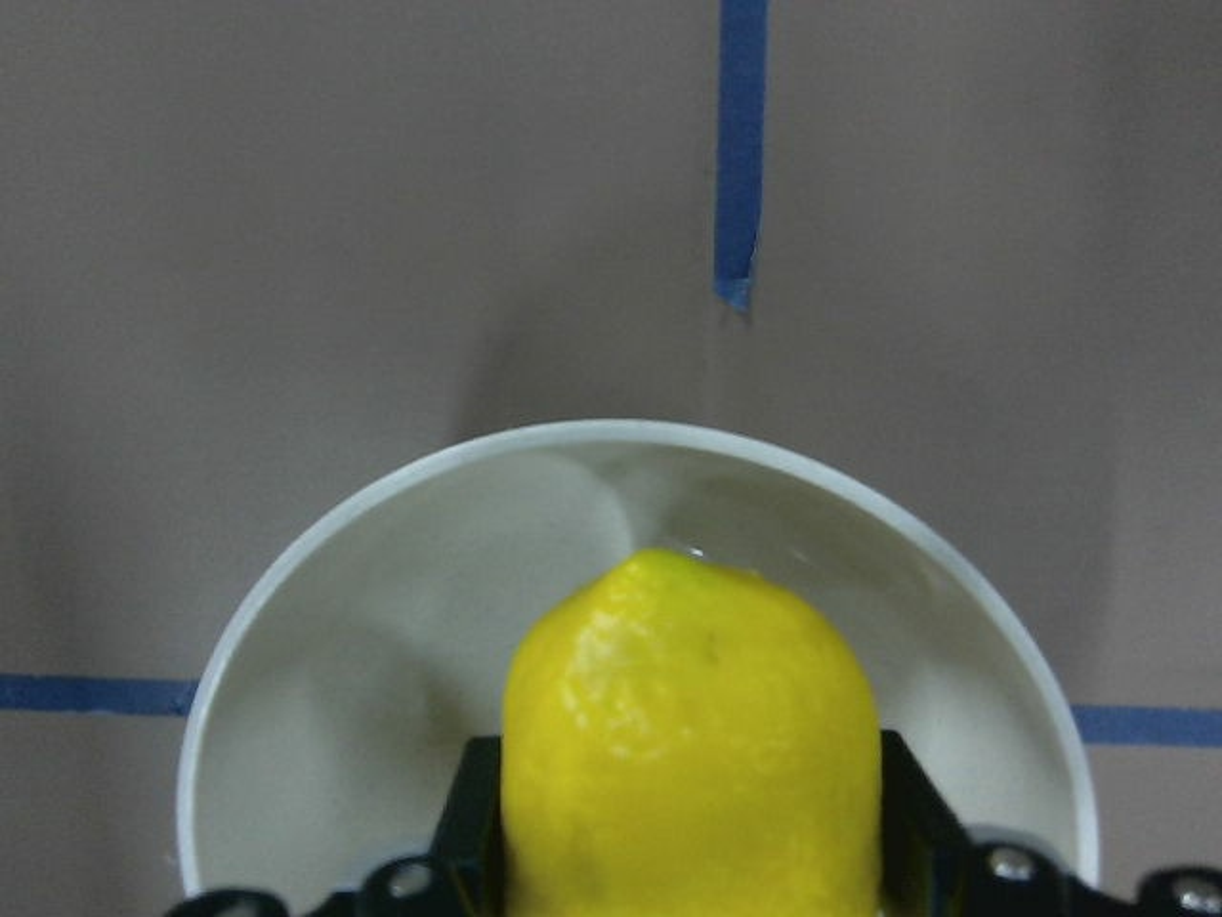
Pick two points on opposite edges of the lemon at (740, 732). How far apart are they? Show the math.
True size ~ 5.6 cm
Opposite edges: (503, 732), (879, 732)
Size in pixels = 879 - 503 = 376 px
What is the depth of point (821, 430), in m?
0.20
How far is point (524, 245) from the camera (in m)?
0.20
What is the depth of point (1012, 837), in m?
0.17
